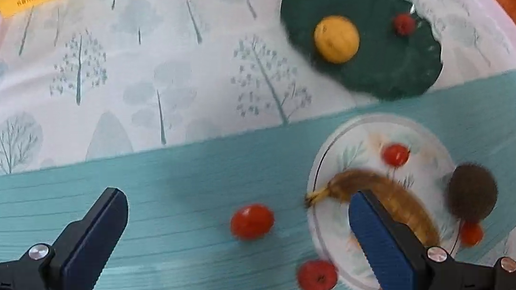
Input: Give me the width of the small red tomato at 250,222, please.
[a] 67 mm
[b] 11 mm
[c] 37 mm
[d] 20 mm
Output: c
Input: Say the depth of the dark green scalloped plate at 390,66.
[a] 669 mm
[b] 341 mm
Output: b
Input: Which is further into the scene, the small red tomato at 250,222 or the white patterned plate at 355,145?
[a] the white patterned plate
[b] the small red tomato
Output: a
